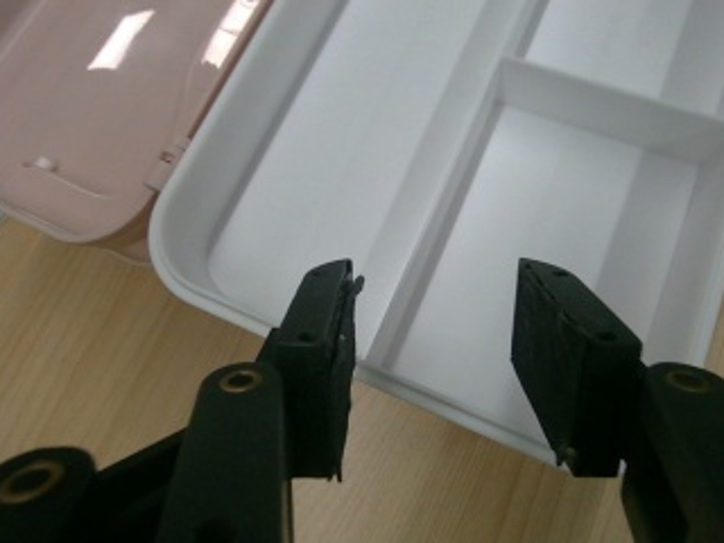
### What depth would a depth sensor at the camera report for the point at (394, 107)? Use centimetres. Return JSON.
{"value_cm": 18.0}

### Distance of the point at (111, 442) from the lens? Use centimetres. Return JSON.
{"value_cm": 26.8}

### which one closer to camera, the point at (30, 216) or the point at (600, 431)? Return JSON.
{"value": "point at (600, 431)"}

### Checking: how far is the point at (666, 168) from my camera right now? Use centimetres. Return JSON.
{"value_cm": 16.0}

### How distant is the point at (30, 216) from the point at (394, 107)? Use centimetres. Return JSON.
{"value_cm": 15.3}

